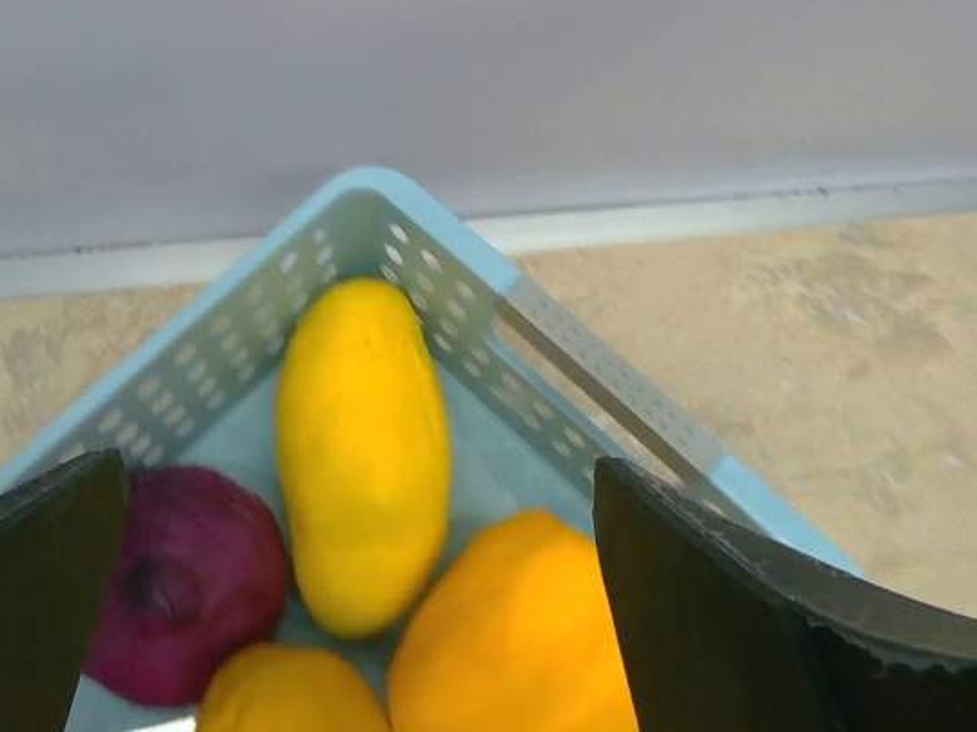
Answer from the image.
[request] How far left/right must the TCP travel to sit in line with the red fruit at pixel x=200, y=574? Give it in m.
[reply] 0.051 meters to the left
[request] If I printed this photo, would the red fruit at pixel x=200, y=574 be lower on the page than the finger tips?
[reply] yes
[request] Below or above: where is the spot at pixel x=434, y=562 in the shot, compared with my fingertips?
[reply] below
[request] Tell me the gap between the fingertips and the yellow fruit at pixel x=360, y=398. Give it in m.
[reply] 0.107 meters
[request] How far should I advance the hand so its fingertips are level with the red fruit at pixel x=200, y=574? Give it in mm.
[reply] 25 millimeters
